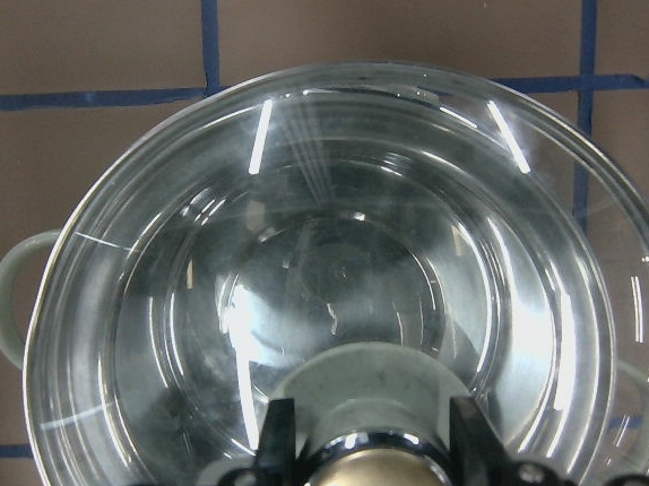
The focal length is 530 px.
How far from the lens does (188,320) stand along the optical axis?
0.915 feet

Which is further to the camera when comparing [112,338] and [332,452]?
[112,338]

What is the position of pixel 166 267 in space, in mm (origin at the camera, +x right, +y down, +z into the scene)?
(-76, 12, 253)

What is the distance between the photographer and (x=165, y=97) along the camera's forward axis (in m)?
0.336

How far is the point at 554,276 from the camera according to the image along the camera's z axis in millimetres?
238

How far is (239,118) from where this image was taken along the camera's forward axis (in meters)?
0.205

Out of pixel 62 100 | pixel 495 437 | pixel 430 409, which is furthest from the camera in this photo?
pixel 62 100

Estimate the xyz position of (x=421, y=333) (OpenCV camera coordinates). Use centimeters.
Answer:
(5.6, 5.2, 30.3)

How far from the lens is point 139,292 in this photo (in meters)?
0.241

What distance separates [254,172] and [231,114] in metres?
0.044

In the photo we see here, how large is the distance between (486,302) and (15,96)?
315 mm

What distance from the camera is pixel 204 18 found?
329mm

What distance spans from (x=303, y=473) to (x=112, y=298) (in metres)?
0.125

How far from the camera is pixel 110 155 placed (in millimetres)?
341

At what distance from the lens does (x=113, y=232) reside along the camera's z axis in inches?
8.23

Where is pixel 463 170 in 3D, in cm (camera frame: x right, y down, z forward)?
(6.3, -3.3, 23.6)

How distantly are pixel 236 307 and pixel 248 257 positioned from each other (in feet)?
0.097

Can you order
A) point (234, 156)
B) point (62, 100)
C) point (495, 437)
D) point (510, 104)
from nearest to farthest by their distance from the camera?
point (495, 437) → point (510, 104) → point (234, 156) → point (62, 100)

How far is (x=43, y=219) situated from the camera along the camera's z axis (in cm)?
34.8

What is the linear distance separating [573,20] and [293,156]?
219 millimetres

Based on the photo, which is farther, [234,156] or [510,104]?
[234,156]

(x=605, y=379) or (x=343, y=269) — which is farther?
(x=343, y=269)

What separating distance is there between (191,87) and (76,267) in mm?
171
